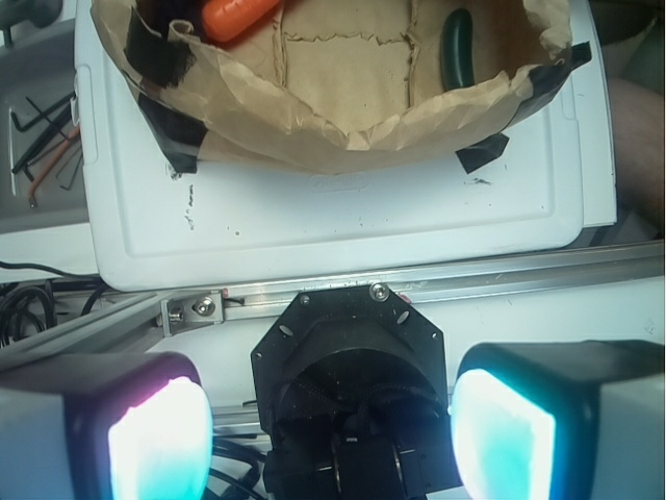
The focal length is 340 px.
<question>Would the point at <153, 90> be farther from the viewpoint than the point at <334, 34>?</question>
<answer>no</answer>
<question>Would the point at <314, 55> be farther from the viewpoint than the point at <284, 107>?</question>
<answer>yes</answer>
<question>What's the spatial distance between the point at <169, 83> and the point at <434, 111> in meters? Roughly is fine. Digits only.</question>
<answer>0.12</answer>
